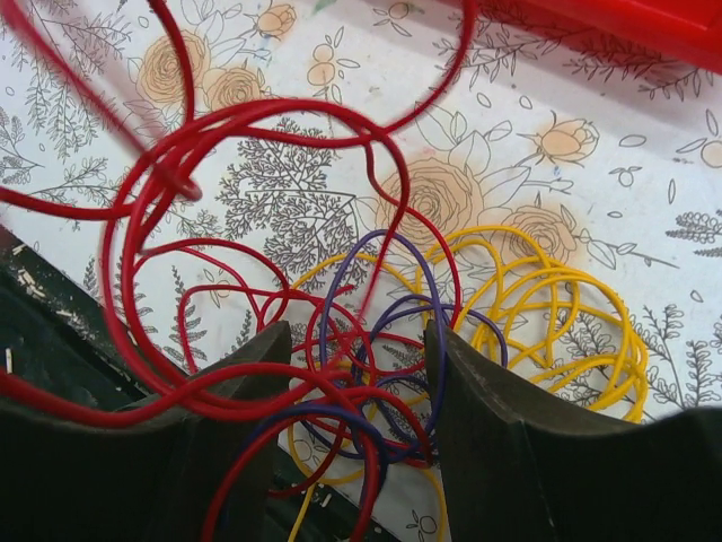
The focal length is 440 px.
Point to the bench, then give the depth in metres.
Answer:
(632, 148), 0.153 metres

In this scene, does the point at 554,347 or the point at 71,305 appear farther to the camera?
the point at 71,305

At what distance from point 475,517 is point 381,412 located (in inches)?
3.03

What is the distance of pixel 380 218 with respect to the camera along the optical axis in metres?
0.174

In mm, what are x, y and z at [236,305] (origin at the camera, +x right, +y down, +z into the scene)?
(-52, 12, 184)

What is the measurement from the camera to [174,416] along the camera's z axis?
72mm

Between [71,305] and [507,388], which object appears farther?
[71,305]

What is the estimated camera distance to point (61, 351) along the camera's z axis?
8.30 inches

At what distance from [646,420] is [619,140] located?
3.74 inches

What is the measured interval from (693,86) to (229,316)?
19.1 cm

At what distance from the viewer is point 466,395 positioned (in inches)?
3.63

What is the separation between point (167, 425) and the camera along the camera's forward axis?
66mm

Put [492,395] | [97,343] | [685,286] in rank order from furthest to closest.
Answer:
[97,343], [685,286], [492,395]

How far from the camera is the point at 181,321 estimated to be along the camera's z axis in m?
0.188

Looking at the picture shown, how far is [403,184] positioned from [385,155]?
1.7 cm

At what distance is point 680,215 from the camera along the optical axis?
146mm

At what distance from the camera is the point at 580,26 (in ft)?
0.543

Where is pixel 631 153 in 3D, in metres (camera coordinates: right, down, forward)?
(0.094, -0.043, 0.153)
